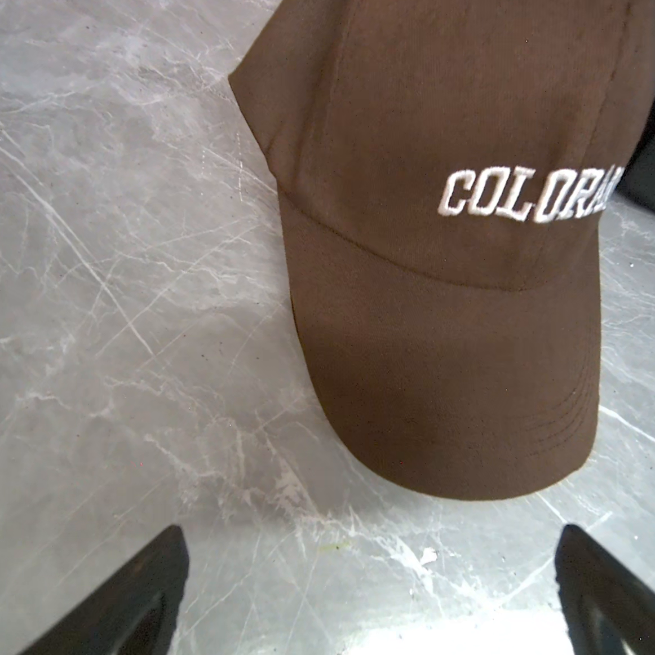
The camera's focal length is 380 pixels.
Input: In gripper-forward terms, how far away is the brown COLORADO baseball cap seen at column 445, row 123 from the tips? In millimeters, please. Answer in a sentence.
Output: Along the tool axis, the brown COLORADO baseball cap seen at column 445, row 123 sits beyond the tool tip by 90 millimeters.
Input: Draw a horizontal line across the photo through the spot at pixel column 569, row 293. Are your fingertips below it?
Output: Yes.
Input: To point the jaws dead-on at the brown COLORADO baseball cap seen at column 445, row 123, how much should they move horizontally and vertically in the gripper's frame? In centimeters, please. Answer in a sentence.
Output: It's 2.5 centimeters right and 8.9 centimeters up in the gripper's frame.
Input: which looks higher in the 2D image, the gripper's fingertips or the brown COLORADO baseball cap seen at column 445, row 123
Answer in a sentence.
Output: The brown COLORADO baseball cap seen at column 445, row 123 is higher in the 2D image.
